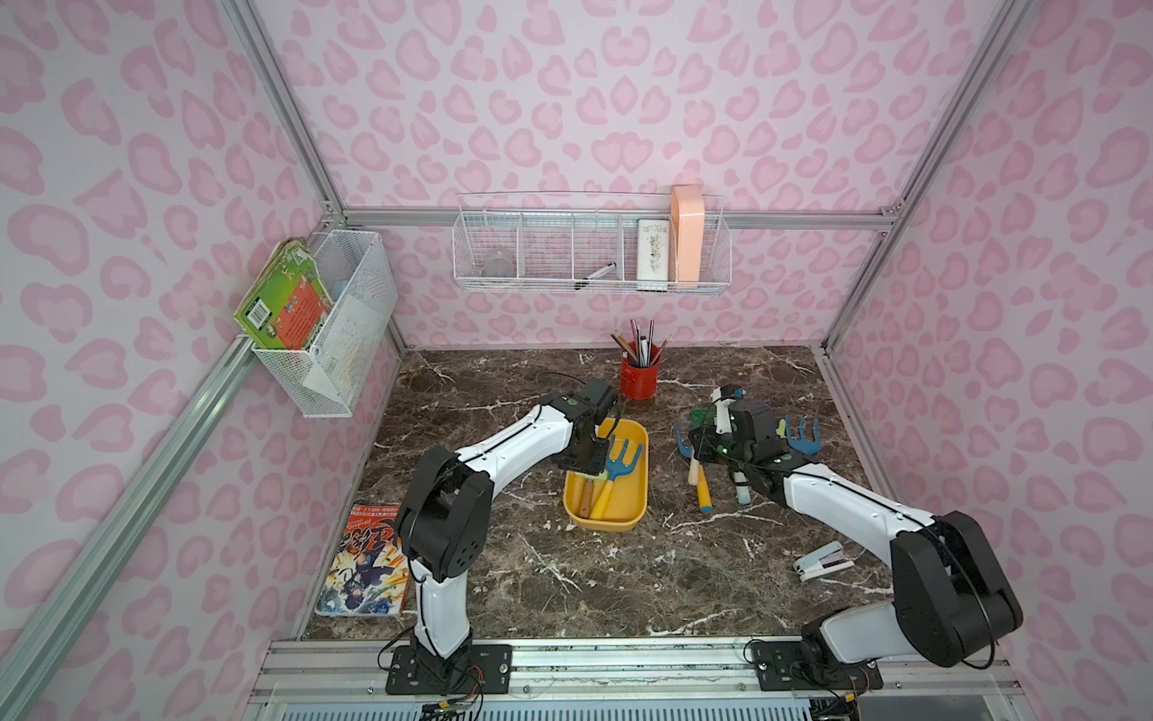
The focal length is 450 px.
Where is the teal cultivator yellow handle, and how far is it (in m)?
(803, 444), 1.037 m
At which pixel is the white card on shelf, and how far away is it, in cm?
(654, 236), 93.7 cm
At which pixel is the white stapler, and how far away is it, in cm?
(831, 559), 84.7 cm
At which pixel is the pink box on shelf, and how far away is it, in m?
(687, 199), 0.836 m
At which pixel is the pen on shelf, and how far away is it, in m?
(610, 267), 1.007 m
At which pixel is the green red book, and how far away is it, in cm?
(286, 305), 73.5 cm
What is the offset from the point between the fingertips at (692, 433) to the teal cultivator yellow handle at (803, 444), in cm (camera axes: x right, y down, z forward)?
28.5, 3.9, 12.5
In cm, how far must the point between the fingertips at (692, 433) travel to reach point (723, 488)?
15.3
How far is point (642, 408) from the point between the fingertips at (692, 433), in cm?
20.9
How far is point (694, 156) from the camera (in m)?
0.900
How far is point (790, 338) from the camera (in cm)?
126.6
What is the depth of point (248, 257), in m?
0.737
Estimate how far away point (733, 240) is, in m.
1.028
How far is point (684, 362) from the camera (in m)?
1.201
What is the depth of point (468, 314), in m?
1.195
